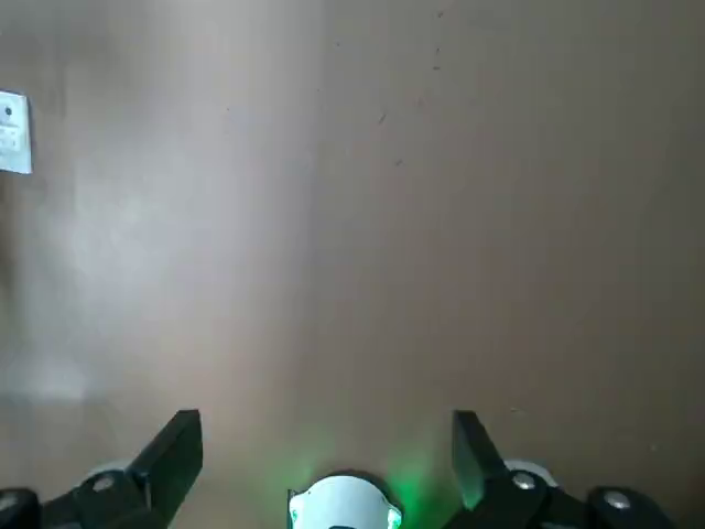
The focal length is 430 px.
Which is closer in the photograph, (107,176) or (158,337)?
(107,176)

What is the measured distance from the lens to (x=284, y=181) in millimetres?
556

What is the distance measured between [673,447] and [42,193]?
993mm

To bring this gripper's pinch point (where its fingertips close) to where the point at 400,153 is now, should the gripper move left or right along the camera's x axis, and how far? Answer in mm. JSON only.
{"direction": "right", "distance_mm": 67}

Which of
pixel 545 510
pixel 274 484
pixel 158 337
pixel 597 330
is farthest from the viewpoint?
pixel 274 484

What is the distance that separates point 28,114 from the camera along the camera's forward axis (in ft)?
1.78

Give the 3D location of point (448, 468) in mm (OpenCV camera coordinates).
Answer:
(153, 326, 684)

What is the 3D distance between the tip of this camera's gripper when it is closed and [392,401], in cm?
52.2

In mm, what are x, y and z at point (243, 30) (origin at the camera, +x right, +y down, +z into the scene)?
(-130, -280, 502)

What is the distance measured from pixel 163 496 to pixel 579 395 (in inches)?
25.92

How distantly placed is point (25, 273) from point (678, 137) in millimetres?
893

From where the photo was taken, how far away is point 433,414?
2.147 feet

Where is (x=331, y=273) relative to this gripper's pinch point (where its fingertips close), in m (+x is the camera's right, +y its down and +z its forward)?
(-0.023, -0.044, 0.436)

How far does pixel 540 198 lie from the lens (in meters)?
0.55

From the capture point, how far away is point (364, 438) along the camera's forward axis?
2.212ft

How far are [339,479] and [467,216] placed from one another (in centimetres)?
46.6

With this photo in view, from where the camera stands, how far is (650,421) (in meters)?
0.64

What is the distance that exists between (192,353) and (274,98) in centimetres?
38.8

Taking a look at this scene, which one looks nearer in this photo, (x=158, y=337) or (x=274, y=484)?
(x=158, y=337)

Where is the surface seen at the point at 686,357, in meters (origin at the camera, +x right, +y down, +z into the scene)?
(0.474, 0.130, 0.602)

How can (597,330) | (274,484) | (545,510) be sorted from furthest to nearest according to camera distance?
(274,484) → (597,330) → (545,510)

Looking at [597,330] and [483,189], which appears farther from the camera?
[597,330]

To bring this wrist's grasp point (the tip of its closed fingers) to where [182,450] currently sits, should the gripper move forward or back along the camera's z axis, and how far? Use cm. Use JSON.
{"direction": "back", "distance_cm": 3.1}

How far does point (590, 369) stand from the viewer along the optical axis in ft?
2.02

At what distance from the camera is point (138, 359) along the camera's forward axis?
0.65 m

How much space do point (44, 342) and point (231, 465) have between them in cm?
35.3

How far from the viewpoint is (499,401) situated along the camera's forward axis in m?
0.64
